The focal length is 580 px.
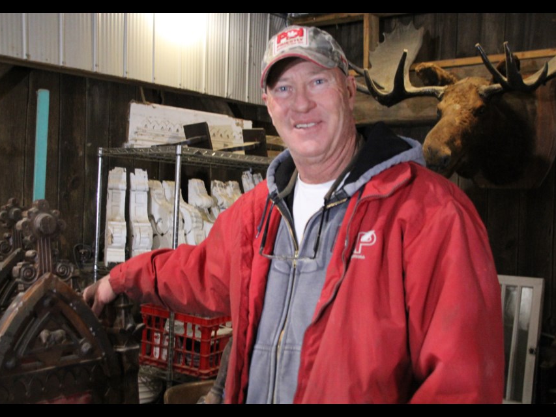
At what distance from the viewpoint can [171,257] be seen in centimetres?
201

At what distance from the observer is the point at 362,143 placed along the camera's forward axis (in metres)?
1.77

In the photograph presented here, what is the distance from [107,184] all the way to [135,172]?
19 cm

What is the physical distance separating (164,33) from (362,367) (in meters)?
2.93

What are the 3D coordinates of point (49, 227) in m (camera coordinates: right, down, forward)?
(-0.59, 0.05, 1.50)

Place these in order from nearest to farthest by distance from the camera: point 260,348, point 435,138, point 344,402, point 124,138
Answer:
point 344,402 < point 260,348 < point 435,138 < point 124,138

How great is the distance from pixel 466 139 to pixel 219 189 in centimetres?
172

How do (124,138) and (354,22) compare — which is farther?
(354,22)

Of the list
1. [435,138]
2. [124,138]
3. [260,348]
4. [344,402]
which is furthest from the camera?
[124,138]

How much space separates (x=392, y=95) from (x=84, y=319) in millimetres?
2474

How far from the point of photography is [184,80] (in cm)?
387

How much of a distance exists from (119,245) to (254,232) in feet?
6.11

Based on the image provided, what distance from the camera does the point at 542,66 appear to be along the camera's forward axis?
3.32m

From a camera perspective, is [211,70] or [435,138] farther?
[211,70]

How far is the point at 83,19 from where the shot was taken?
3222mm

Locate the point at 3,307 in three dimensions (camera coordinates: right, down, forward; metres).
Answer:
(-0.92, 0.33, 1.93)

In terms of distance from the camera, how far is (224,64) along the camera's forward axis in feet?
13.8

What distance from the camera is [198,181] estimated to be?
3975 millimetres

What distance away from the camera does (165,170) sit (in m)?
3.95

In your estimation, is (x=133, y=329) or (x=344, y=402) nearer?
(x=344, y=402)

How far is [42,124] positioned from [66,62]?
0.37 m

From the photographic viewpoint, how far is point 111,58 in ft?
11.1

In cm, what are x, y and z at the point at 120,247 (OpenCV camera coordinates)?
(-92, 23, 339)
